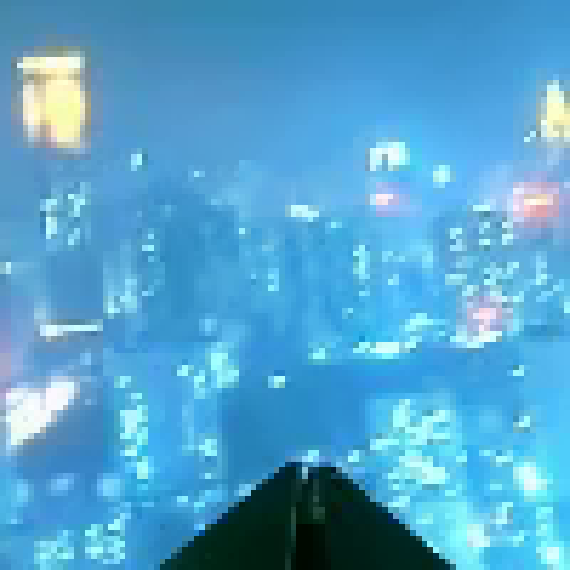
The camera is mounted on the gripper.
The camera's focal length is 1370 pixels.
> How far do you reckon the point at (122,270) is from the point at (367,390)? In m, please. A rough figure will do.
About 0.09 metres apart.
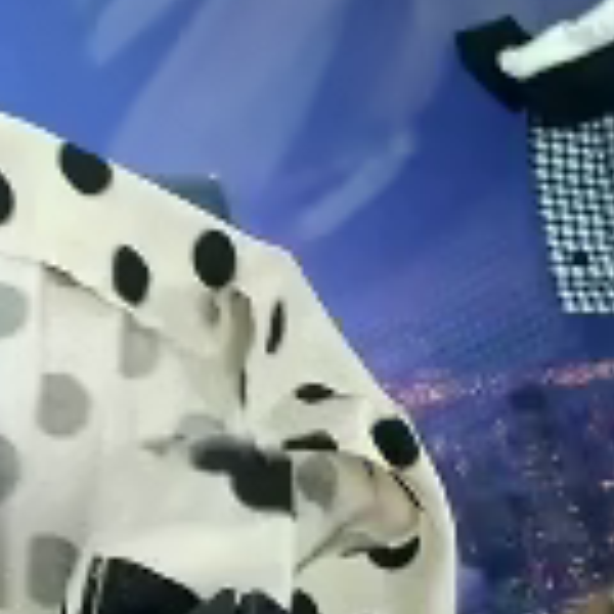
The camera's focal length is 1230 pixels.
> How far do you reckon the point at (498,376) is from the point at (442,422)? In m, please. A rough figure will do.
About 0.05 metres apart.
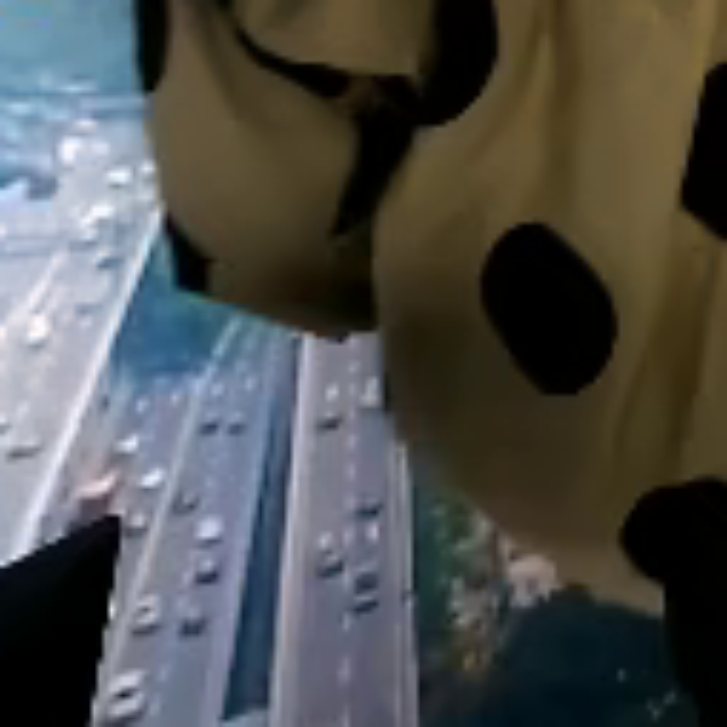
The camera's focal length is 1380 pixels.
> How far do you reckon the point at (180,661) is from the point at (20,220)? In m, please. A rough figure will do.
About 0.08 metres apart.
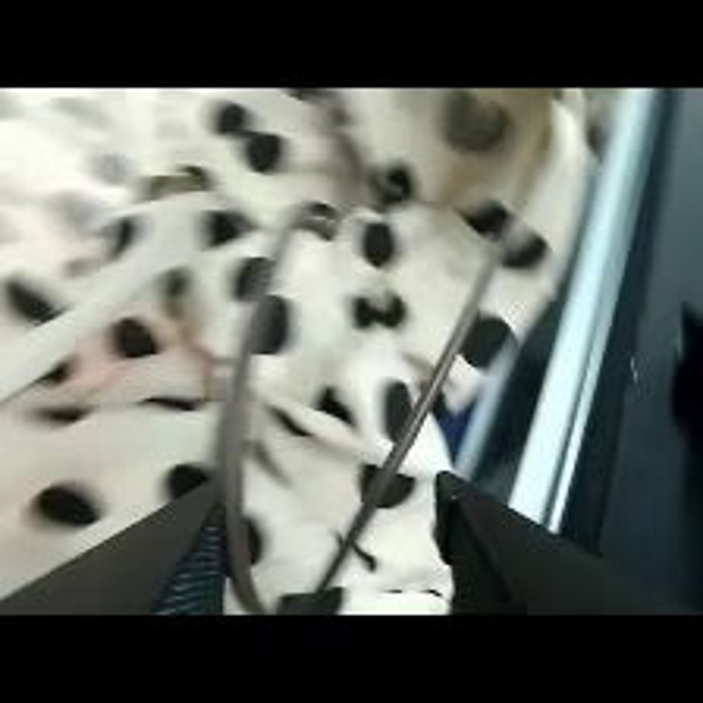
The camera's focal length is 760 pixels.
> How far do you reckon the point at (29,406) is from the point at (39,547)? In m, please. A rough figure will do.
About 0.06 metres apart.
